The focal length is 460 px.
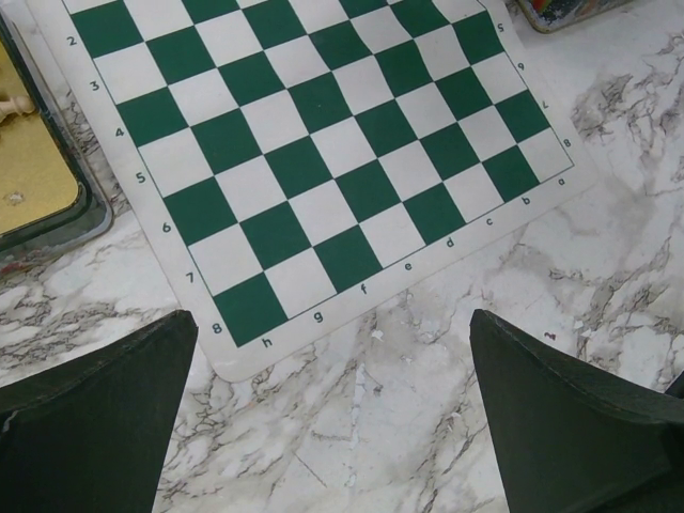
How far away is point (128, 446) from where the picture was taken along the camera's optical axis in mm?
104

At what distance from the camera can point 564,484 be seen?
8.4cm

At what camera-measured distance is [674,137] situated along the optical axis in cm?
39.8

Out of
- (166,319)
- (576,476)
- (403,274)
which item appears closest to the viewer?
(576,476)

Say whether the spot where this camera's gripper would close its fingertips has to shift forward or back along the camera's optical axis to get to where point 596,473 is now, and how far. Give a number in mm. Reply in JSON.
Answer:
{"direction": "back", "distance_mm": 76}

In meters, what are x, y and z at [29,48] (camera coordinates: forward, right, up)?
(0.317, -0.211, 0.141)

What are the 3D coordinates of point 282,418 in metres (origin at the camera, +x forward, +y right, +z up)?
(0.296, -0.038, -0.104)

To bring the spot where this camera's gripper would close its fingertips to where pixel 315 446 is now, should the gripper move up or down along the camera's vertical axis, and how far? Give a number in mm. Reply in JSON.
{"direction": "down", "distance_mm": 101}

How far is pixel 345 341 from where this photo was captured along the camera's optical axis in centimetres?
31.3

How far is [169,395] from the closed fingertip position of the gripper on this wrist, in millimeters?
52

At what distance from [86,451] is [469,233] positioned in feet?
0.979

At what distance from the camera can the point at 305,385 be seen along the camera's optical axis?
302mm

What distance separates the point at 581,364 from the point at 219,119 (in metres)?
0.294

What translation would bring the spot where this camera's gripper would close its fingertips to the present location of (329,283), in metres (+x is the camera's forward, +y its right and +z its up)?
(0.169, -0.005, 0.002)

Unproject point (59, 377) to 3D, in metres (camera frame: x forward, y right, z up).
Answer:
(0.091, -0.055, -0.024)

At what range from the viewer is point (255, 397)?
29.6 centimetres

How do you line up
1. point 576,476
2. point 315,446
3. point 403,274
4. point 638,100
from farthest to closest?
point 638,100 → point 403,274 → point 315,446 → point 576,476

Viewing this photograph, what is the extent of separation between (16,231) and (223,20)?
8.13 inches

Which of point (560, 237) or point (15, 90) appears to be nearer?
point (15, 90)

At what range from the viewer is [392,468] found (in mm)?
301

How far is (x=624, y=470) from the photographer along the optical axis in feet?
0.214

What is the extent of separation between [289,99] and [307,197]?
75 millimetres

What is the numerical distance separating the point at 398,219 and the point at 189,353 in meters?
0.217

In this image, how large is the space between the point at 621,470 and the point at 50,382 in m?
0.099

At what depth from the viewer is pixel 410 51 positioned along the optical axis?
36.5cm

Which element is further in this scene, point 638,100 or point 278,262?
point 638,100

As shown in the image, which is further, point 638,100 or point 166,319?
point 638,100
